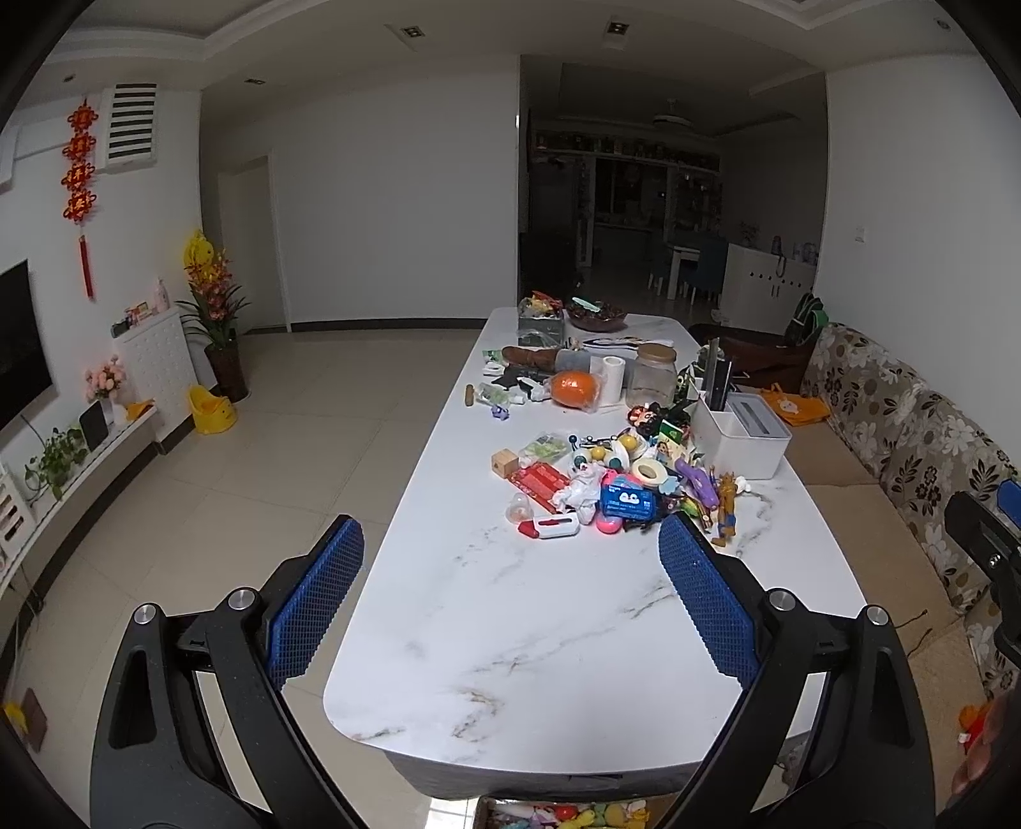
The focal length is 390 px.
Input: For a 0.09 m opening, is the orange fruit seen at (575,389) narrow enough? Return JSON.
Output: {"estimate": false}
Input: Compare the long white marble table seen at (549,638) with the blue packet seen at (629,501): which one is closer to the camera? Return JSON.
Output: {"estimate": "long white marble table"}
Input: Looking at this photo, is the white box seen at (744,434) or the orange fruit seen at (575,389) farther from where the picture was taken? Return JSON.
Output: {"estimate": "orange fruit"}
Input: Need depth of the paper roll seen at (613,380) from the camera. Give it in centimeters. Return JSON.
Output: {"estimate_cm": 90.0}
